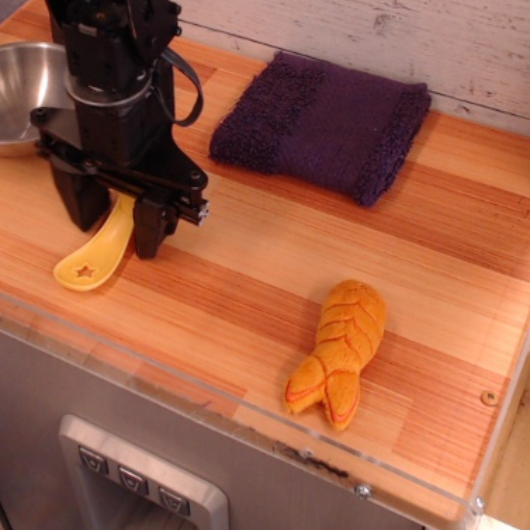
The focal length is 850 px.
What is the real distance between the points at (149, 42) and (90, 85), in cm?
3.5
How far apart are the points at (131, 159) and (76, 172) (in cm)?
4.1
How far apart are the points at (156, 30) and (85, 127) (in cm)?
6.5
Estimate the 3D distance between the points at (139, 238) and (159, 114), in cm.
6.6
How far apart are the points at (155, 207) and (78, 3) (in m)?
0.10
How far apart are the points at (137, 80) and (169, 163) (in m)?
0.05
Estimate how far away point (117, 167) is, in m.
0.42
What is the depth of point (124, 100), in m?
0.38
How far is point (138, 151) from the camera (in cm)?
42.1
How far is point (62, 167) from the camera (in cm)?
43.9
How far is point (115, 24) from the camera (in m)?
0.36
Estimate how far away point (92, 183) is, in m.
0.46
